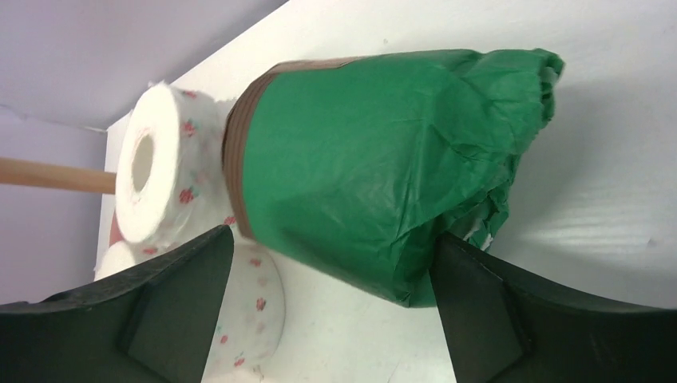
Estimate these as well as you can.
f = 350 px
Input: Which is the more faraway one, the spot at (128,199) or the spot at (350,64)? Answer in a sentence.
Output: Looking at the spot at (128,199) and the spot at (350,64), the one further back is the spot at (128,199).
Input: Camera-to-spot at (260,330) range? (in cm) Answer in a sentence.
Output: From where the picture was taken, the spot at (260,330) is about 27 cm away.
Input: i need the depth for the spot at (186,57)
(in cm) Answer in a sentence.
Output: The spot at (186,57) has a depth from the camera of 46 cm.
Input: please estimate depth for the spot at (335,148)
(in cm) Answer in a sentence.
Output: In this image, the depth of the spot at (335,148) is roughly 13 cm.
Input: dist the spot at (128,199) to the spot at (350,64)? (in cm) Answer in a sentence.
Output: The direct distance between the spot at (128,199) and the spot at (350,64) works out to 19 cm.
